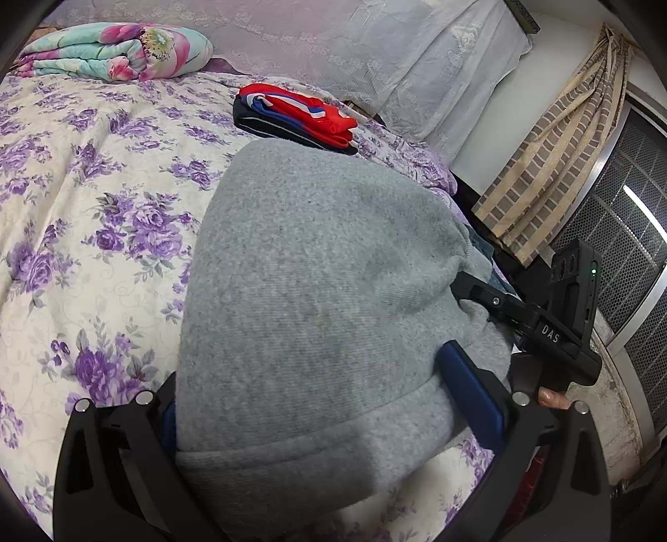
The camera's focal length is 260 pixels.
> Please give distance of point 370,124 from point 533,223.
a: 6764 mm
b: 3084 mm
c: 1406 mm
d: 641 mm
d: 641 mm
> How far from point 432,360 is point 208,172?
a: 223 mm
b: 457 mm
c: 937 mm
a: 223 mm
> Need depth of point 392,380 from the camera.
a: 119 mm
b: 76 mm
b: 76 mm
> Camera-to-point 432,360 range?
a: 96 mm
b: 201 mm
a: 96 mm
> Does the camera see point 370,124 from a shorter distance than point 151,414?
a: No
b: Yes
a: No
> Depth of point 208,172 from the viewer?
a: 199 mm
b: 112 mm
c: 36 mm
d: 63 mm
a: 199 mm
